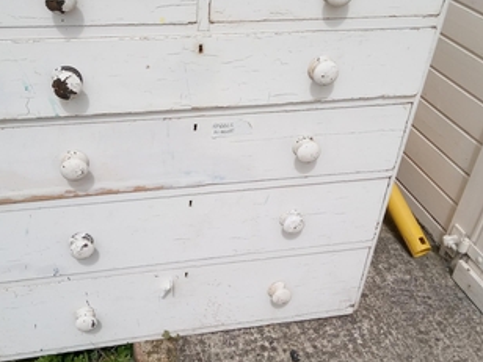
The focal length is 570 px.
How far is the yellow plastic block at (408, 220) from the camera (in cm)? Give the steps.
Edge pixels: (392, 187), (428, 252)
Actual span ≈ 32.7 cm
Span in pixels = sqrt((428 - 392)^2 + (252 - 187)^2) = 74 px
Distance = focal length * actual span / span in pixels = 570 * 32.7 / 74 = 251.9 cm
